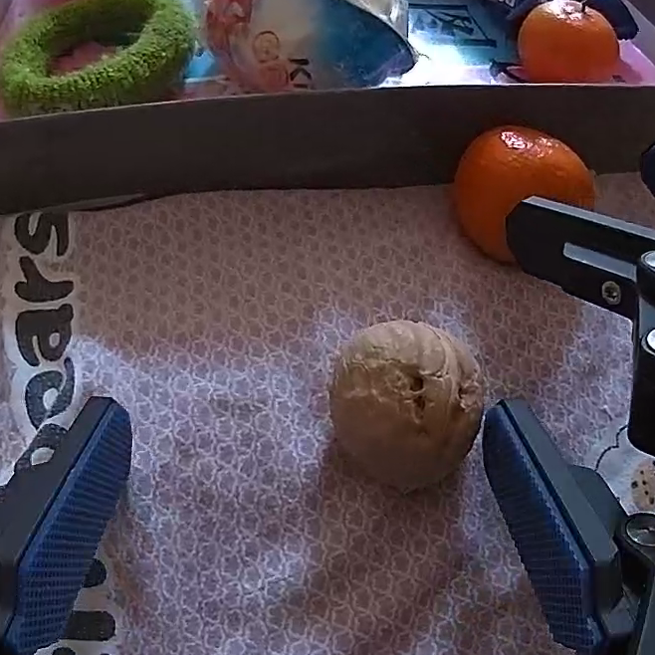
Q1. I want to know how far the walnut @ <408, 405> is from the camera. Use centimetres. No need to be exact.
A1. About 11 cm.

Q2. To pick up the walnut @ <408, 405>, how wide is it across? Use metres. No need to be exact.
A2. 0.03 m wide.

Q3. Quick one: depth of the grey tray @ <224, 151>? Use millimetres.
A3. 165 mm.

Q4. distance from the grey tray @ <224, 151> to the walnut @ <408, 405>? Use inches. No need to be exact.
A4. Close to 3 in.

